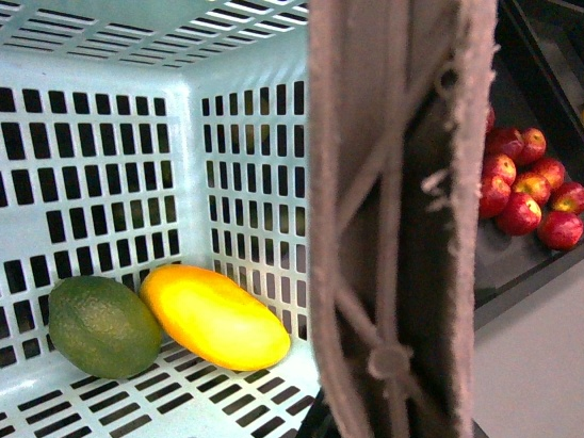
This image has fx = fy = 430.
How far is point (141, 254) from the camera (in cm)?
31.6
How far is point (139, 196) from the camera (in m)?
0.306
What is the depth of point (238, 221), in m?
0.313
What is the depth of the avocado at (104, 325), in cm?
27.7
